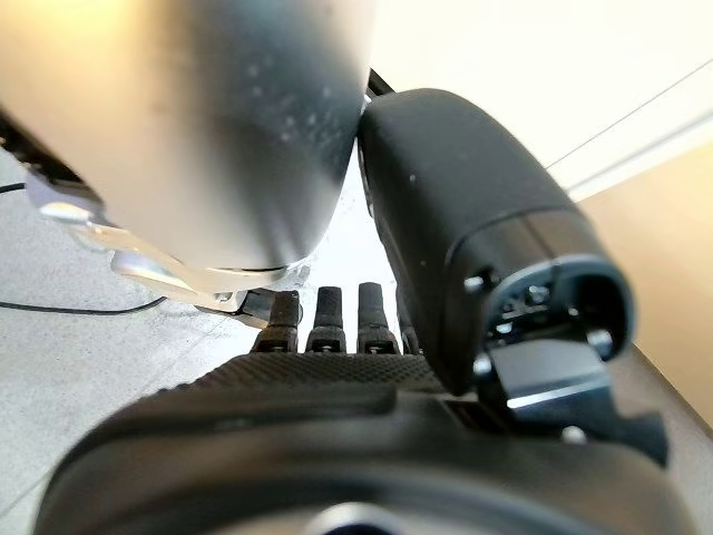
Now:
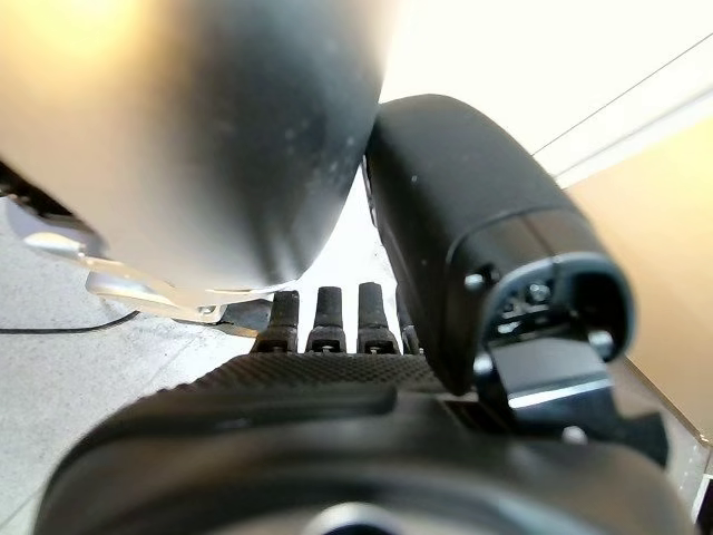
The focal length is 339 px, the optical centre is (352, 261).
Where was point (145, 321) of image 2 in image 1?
[170, 307]
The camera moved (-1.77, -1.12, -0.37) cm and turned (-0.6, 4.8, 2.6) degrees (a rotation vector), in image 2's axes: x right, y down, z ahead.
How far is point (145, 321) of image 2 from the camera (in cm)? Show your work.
Match in image 1: (170, 307)
Lens distortion: small
Without the rotation = (170, 307) rotated by (0.6, -4.8, -2.6) degrees = (134, 315)
Parallax in x = 134 - 145 = -11 px
Pixels from centre = 134 - 352 = -218 px
Depth = (focal length * move right - pixels from centre * move ahead) / parallax = (339 * (-1.77) - (-218) * (-0.37)) / (-11) = (-600.03 - 80.66) / (-11) = -680.69 / (-11) = 61.9 cm
